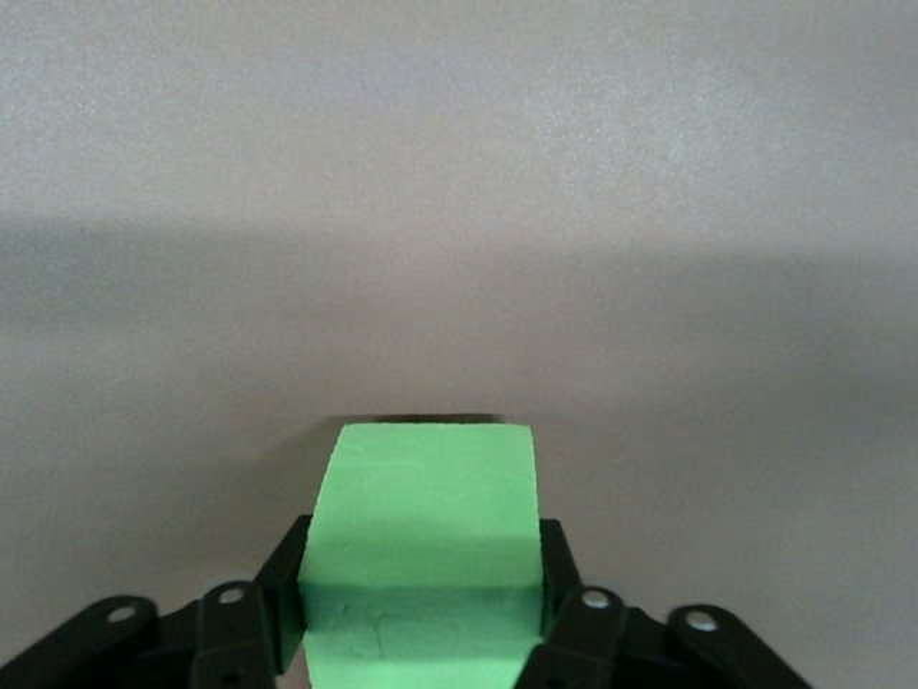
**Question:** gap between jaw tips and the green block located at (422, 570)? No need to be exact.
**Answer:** 4 cm

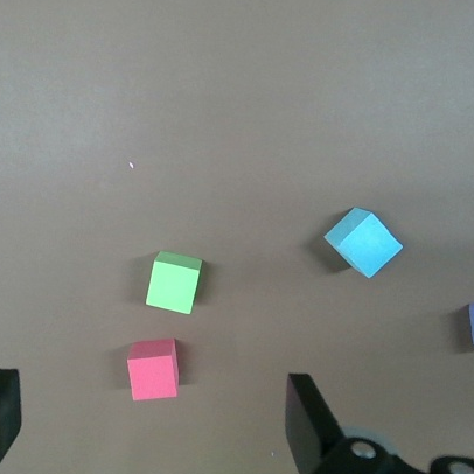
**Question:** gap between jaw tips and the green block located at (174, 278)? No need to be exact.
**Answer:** 42 cm

